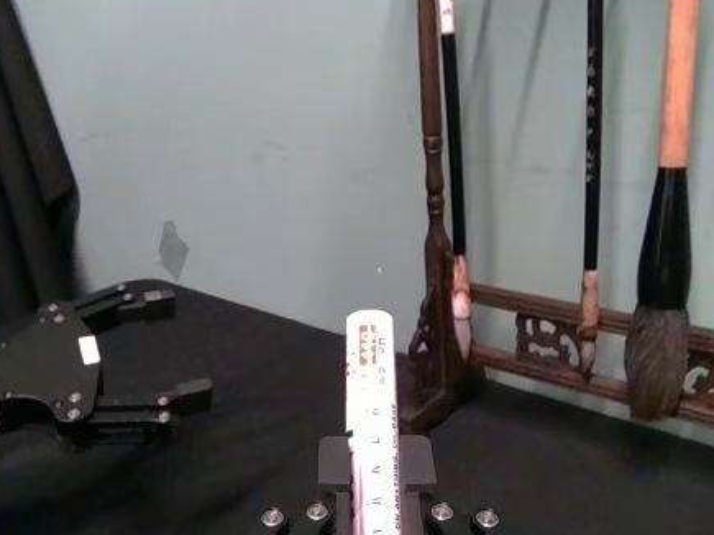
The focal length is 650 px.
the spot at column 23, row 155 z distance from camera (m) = 0.866
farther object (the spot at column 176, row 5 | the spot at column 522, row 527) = spot at column 176, row 5
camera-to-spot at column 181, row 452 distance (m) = 0.472
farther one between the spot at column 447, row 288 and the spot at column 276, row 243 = spot at column 276, row 243
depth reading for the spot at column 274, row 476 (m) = 0.434
